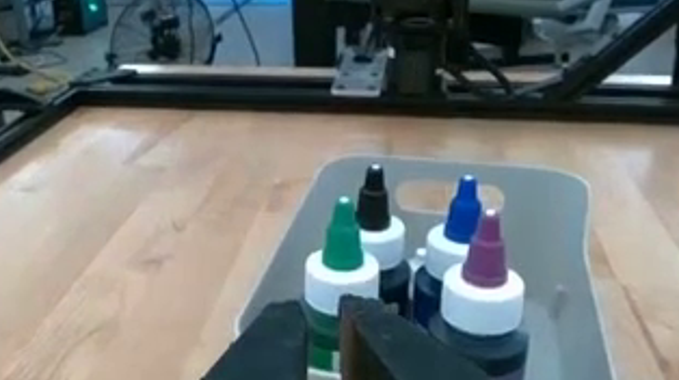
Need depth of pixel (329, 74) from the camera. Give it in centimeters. approximately 80.1 centimeters
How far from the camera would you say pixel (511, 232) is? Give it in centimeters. approximately 40.0 centimeters
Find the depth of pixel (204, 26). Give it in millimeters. approximately 3347 millimeters
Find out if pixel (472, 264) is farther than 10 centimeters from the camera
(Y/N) Y
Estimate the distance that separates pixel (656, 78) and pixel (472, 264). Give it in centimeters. approximately 62.8 centimeters
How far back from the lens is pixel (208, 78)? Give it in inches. approximately 31.4 inches
